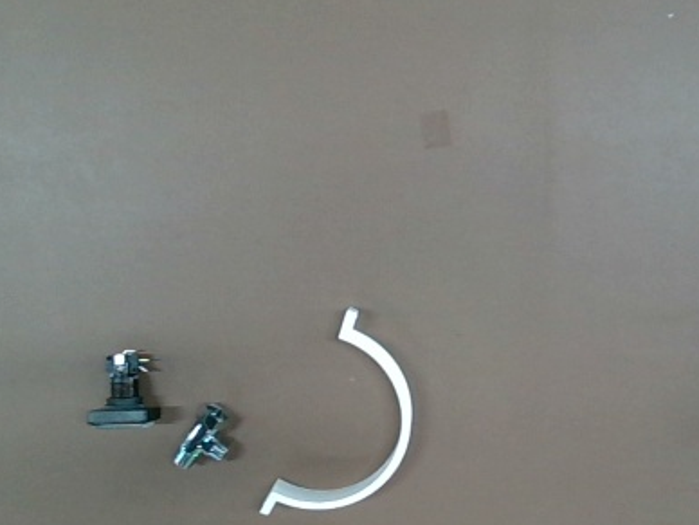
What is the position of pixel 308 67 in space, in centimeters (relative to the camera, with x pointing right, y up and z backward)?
(-3.2, 16.0, -59.4)

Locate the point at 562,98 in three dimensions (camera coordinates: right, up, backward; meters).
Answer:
(0.177, 0.136, -0.572)

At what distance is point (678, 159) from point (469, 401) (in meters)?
0.271

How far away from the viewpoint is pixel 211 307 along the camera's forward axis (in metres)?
0.616

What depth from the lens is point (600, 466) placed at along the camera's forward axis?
0.586 meters

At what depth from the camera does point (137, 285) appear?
2.039 feet

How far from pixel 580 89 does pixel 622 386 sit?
0.838 ft

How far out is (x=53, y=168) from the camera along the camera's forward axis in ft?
2.044

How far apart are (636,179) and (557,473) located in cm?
26.4

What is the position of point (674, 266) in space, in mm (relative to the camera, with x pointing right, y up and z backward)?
(277, -2, -569)

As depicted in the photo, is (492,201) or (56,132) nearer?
(492,201)

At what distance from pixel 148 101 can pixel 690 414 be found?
0.535 metres

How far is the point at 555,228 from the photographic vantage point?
0.579 m

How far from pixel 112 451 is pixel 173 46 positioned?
1.158ft

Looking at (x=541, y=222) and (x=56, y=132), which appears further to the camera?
(x=56, y=132)

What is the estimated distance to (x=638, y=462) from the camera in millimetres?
582

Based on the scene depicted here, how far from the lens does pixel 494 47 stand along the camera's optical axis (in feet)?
1.889

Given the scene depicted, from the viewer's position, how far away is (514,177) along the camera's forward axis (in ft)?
1.904

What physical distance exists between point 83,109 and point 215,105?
110 mm

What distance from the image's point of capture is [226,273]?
0.612 meters
